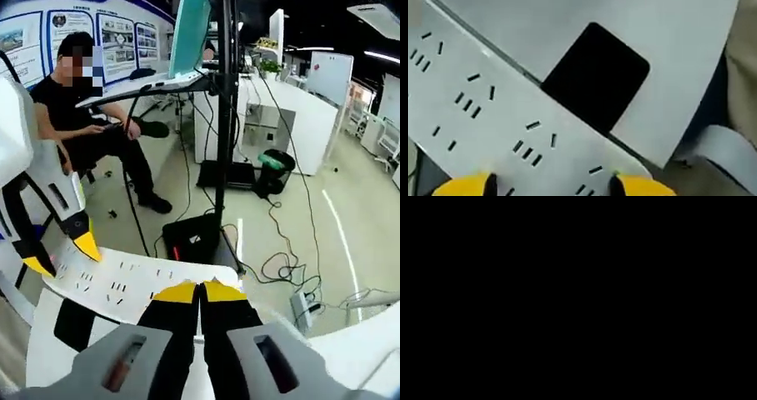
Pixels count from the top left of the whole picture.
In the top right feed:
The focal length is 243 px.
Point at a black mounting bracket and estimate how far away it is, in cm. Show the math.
Pixel: (597, 75)
Opposite edges: (565, 53), (630, 101)
Apparent span = √((630 − 565)² + (101 − 53)²) = 81 px
Actual span ≈ 5.0 cm
Distance from the camera = focal length × actual span / apparent span = 243 × 5.0 / 81 = 15.0 cm
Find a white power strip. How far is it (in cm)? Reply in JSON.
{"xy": [481, 104], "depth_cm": 12.7}
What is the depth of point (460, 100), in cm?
12.8
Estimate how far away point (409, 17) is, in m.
0.137
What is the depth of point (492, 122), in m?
0.126
